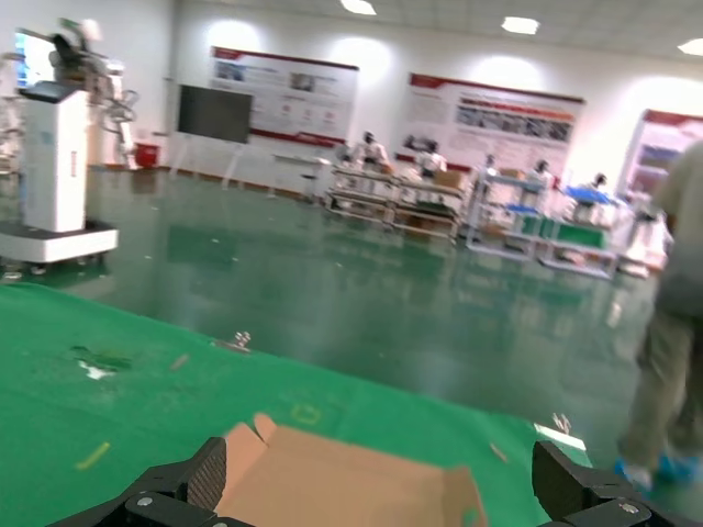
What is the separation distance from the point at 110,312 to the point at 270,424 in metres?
0.460

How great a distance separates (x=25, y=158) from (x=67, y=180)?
257 mm

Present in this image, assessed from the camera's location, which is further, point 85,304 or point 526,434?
point 85,304

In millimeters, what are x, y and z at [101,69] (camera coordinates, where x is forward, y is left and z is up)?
(2608, 1546, 1206)

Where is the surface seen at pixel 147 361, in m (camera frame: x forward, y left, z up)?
(0.693, 0.334, -0.155)

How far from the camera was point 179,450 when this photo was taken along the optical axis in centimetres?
51.8

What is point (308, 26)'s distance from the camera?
617.2 cm

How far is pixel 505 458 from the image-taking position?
61.7 centimetres

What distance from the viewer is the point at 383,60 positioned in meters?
6.071

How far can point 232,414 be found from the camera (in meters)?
0.606

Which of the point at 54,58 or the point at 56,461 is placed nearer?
the point at 56,461

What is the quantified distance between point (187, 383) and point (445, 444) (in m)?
0.399

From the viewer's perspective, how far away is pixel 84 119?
2.609 metres

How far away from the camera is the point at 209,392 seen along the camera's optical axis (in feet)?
2.118

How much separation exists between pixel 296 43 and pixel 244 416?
6608 millimetres

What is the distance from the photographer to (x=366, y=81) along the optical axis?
6.134 meters

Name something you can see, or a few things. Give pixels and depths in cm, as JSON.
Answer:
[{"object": "lid", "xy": [342, 483], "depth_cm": 50.2}]

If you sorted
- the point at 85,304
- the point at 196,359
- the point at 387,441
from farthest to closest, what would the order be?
the point at 85,304 > the point at 196,359 > the point at 387,441
